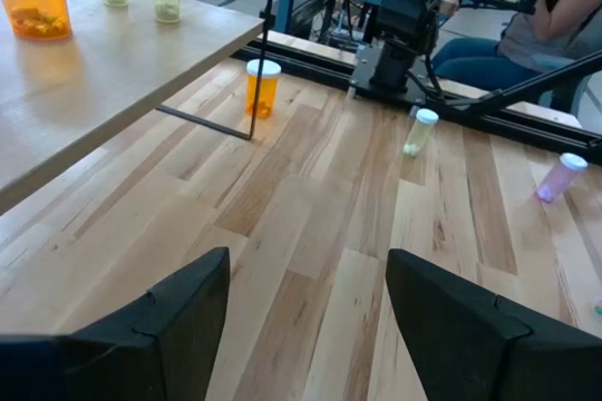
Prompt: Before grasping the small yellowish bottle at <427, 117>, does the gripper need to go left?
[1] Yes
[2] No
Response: 2

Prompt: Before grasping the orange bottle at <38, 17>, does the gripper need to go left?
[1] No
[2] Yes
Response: 2

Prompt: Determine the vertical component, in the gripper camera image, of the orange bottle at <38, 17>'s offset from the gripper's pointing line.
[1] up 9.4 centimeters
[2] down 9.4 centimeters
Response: 1

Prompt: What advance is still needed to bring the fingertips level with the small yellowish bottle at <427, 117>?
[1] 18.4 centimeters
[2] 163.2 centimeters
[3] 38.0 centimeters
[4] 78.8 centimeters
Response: 3

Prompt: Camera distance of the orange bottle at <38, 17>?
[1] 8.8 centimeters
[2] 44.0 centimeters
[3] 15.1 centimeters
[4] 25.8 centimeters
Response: 4

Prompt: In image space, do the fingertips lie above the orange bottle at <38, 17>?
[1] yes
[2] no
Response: 2

